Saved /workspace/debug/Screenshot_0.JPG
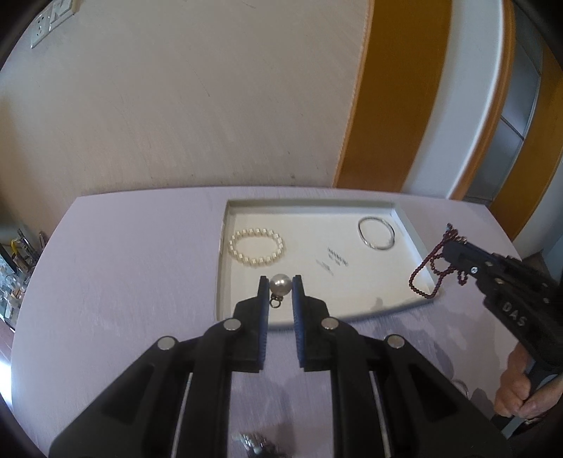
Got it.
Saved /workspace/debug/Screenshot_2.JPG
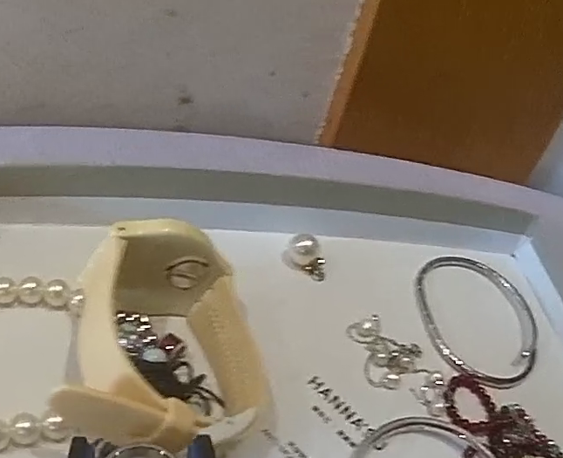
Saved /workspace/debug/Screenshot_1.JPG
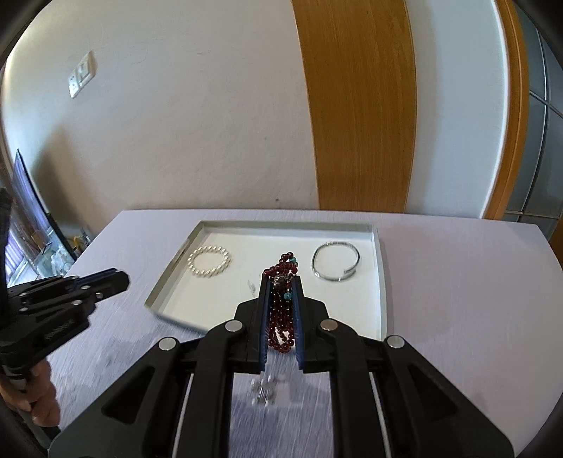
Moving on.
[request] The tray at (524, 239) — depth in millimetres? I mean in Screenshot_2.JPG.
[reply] 280 millimetres or so.
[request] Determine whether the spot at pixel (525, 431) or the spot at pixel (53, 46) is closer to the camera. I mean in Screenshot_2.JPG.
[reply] The spot at pixel (525, 431), it seems.
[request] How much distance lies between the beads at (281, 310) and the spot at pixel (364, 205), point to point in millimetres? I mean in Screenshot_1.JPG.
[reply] 309 millimetres
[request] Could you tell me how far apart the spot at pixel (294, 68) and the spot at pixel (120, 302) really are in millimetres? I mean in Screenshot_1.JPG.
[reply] The distance is about 471 millimetres.
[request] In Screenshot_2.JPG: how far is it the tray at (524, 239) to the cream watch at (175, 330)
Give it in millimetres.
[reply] Just about 204 millimetres.
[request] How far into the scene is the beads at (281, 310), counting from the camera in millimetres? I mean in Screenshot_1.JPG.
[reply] Depth: 108 millimetres.
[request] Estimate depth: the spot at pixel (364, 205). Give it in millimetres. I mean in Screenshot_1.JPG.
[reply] 365 millimetres, roughly.
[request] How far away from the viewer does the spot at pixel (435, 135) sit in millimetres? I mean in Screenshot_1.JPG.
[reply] I'd say 255 millimetres.
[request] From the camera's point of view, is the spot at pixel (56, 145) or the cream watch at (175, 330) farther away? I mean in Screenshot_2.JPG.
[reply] The spot at pixel (56, 145), by depth.
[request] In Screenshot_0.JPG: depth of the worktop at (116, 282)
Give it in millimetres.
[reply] Looks like 229 millimetres.
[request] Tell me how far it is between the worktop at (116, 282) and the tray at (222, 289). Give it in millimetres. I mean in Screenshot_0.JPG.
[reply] approx 160 millimetres
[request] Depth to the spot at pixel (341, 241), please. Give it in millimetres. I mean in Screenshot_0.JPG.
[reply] The depth is 315 millimetres.
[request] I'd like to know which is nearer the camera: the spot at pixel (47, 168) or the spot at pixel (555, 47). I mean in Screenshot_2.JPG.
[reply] The spot at pixel (47, 168) is nearer the lens.
